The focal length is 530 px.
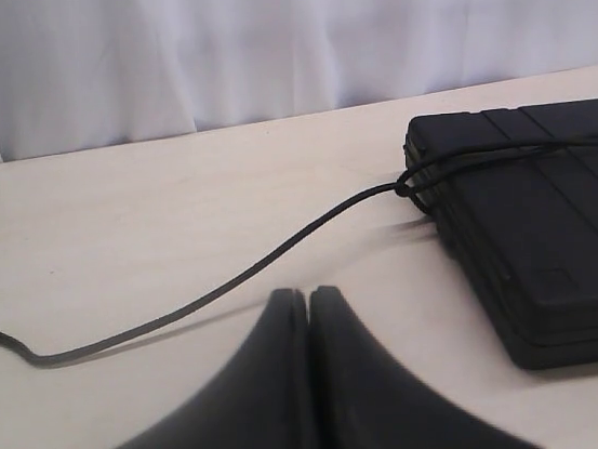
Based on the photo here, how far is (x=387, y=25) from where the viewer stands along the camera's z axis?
2.205 feet

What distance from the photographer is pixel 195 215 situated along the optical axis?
51.3 cm

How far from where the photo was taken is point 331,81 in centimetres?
69.4

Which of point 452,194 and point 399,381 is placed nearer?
point 399,381

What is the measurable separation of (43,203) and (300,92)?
33.4 centimetres

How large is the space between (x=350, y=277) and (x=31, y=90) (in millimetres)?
426

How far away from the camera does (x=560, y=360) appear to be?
0.331 m

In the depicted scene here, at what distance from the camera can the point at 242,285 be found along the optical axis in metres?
0.423

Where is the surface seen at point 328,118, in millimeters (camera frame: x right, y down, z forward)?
(38, -138, 689)

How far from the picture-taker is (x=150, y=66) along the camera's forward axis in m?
0.617

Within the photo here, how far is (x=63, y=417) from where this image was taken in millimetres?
332

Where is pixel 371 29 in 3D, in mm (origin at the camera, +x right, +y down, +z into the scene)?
(92, -247, 670)

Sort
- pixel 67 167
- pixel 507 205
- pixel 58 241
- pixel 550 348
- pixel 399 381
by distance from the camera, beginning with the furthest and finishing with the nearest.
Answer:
pixel 67 167 > pixel 58 241 > pixel 507 205 > pixel 550 348 > pixel 399 381

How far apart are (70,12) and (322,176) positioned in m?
0.317

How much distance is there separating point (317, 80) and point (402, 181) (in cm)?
28.8

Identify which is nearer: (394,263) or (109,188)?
(394,263)

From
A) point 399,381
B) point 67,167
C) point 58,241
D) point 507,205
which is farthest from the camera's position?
point 67,167

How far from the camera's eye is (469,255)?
391 millimetres

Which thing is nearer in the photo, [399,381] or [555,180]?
[399,381]

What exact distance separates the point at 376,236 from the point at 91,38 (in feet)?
1.255

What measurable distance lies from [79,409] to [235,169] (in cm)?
31.2

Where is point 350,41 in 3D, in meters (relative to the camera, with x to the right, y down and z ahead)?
(0.066, -0.233, 0.672)

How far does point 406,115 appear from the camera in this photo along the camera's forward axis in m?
0.681
